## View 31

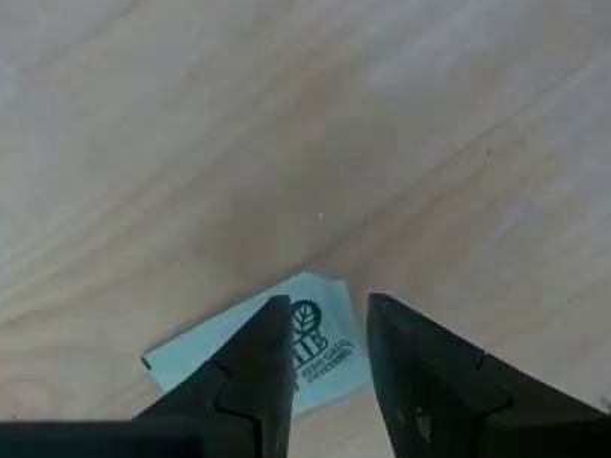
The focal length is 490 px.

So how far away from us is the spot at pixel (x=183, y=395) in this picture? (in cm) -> 6.3 cm.
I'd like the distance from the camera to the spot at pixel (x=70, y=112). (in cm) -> 10.2 cm.
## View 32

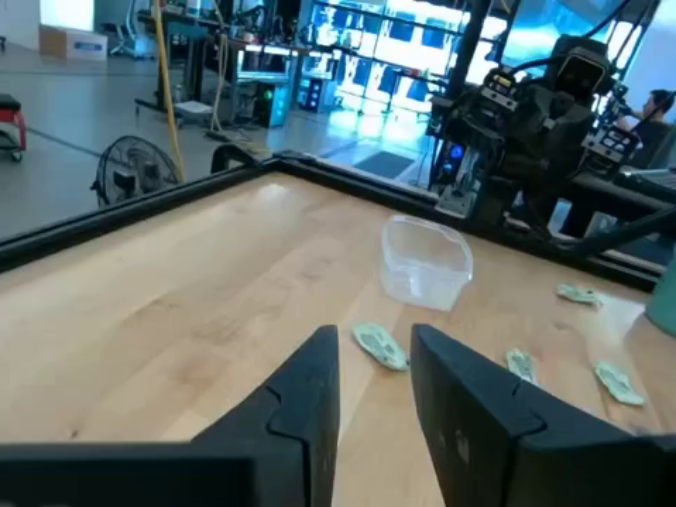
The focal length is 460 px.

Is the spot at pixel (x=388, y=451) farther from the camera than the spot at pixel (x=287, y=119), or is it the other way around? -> The spot at pixel (x=287, y=119).
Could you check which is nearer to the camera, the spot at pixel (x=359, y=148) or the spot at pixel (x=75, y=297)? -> The spot at pixel (x=75, y=297).
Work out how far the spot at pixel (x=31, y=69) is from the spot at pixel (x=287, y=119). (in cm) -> 284.9 cm.
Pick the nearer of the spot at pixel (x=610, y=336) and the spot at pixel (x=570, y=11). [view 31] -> The spot at pixel (x=570, y=11).
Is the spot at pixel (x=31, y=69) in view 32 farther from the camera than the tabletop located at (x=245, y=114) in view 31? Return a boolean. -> True
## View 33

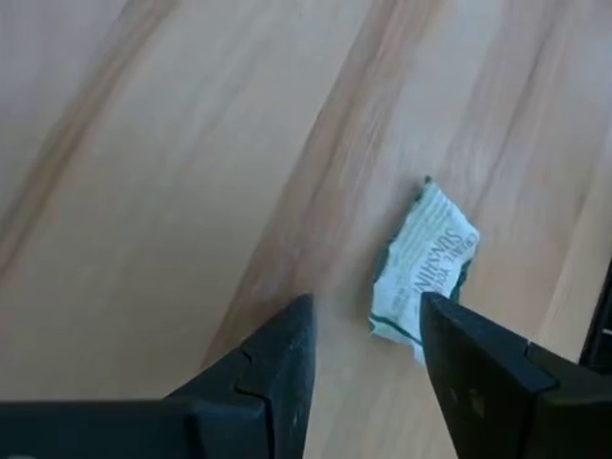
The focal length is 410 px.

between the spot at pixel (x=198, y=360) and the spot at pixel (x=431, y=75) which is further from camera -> The spot at pixel (x=431, y=75).
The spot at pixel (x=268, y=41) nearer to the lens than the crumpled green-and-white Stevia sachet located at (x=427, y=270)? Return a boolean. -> True
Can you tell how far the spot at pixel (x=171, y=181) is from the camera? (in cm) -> 8.4 cm.
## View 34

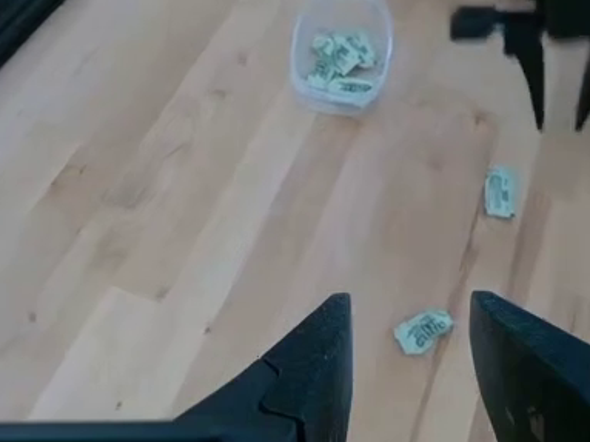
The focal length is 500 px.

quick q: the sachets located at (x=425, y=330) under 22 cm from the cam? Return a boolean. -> False
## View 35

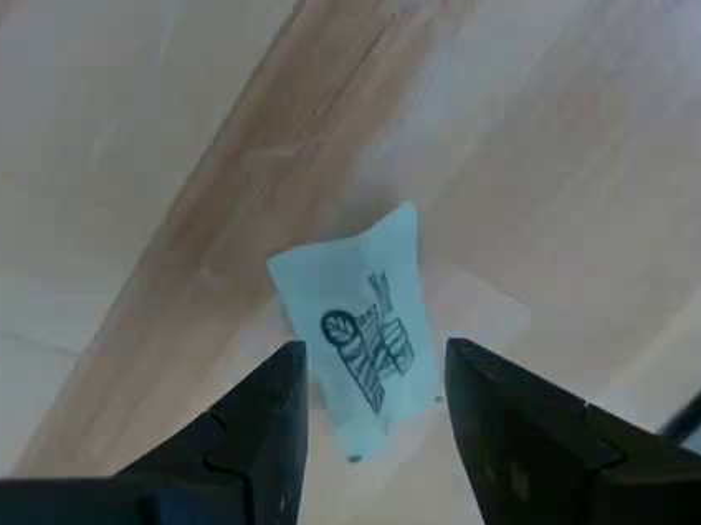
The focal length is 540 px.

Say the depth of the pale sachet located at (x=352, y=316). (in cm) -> 11.8 cm.
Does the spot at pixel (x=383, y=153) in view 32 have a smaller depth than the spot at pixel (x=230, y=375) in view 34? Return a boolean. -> False
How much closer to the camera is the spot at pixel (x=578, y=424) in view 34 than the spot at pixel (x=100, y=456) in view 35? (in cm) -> 6.2 cm.
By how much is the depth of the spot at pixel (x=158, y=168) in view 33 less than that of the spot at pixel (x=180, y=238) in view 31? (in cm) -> 2.8 cm.
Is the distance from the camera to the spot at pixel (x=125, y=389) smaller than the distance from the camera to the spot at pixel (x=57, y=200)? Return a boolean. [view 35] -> False
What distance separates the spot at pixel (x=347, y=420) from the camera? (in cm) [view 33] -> 11.5 cm.
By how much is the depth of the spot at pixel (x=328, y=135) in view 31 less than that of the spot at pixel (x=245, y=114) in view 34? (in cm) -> 40.9 cm.
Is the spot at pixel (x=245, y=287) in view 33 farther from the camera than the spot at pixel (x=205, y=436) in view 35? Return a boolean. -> True
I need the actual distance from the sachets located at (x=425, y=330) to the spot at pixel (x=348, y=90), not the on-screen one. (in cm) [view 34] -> 25.5 cm.
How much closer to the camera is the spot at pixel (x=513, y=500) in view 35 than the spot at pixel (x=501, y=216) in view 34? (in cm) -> 40.2 cm.
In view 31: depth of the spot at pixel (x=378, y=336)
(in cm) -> 9.6 cm.
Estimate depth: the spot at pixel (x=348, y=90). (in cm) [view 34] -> 51.5 cm.
